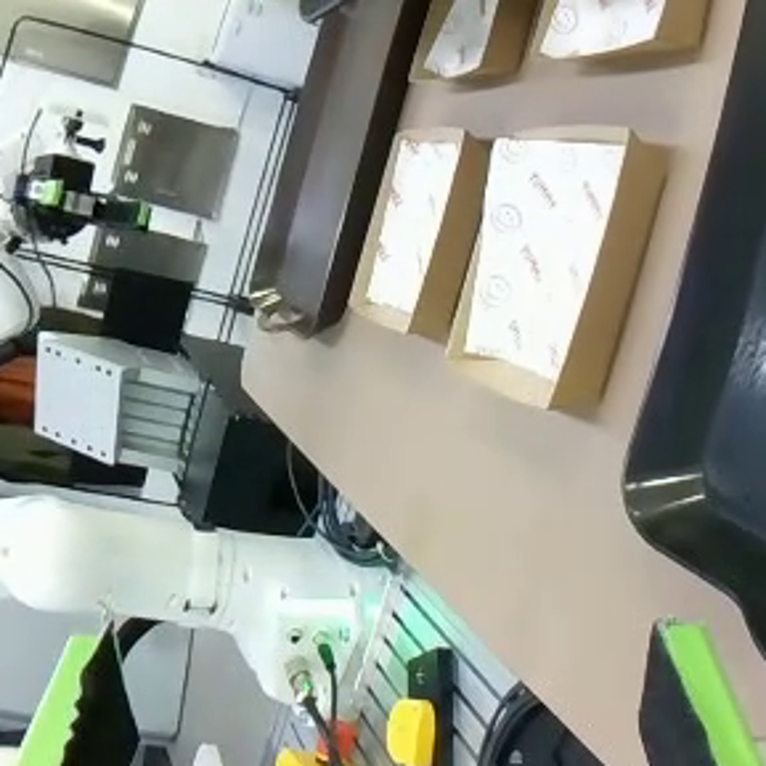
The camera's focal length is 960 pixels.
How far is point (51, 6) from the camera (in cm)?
388.4
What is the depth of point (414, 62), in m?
0.800
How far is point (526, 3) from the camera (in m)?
0.620
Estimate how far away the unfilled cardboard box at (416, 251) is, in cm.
68.2
